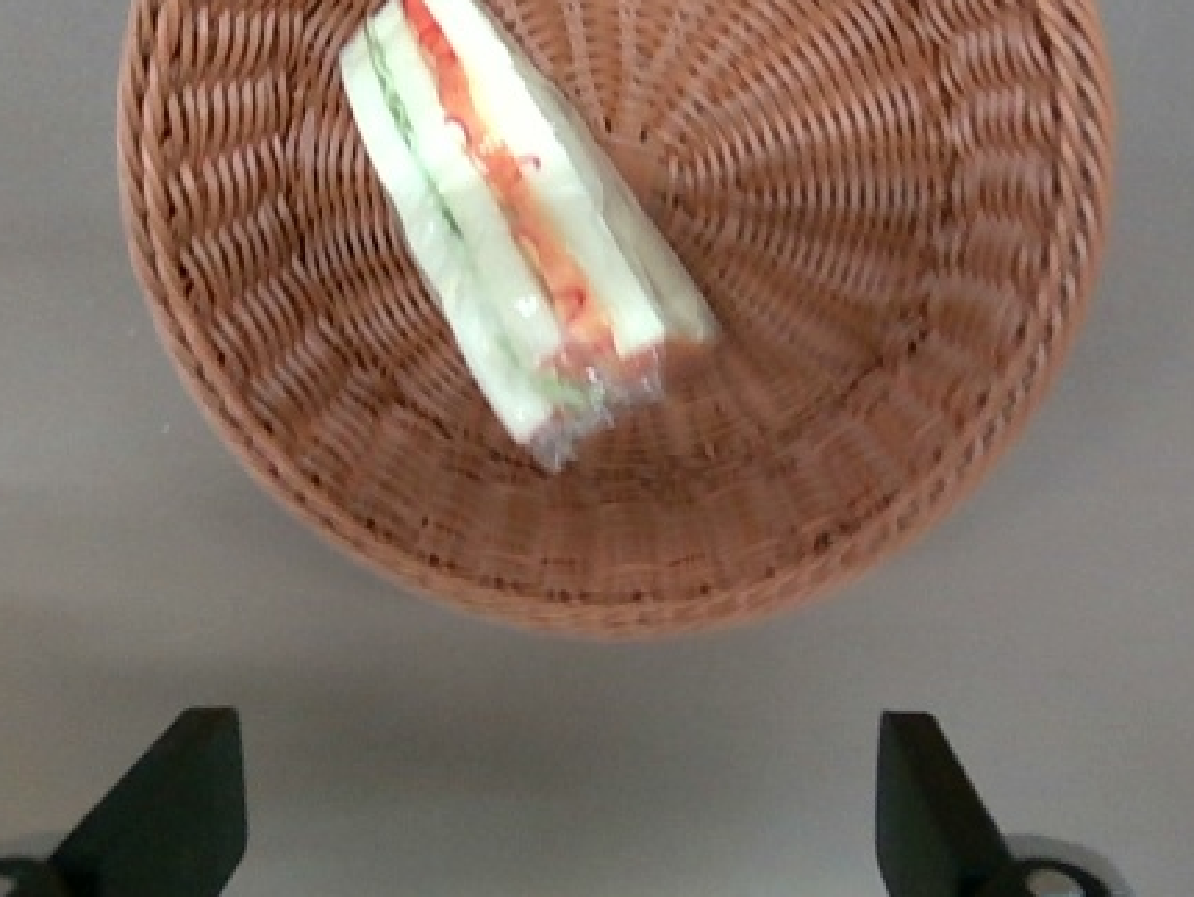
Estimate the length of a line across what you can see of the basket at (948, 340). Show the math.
Real span ≈ 28.9 cm
Opposite edges: (120, 168), (1109, 168)
Span in pixels = 1109 - 120 = 989 px
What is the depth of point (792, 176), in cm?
35.4
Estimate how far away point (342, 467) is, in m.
0.364
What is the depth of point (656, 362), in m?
0.263
